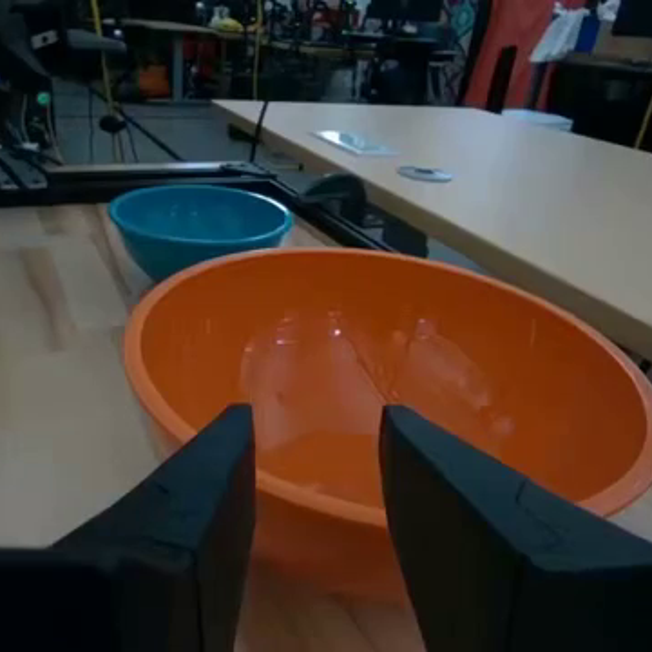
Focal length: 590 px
### How long is a straight line from the fingertips to the orange bowl seen at column 402, row 392? Answer in centimetres. Use a full sentence.
The straight-line distance between the gripper tips and the orange bowl seen at column 402, row 392 is 23 cm.

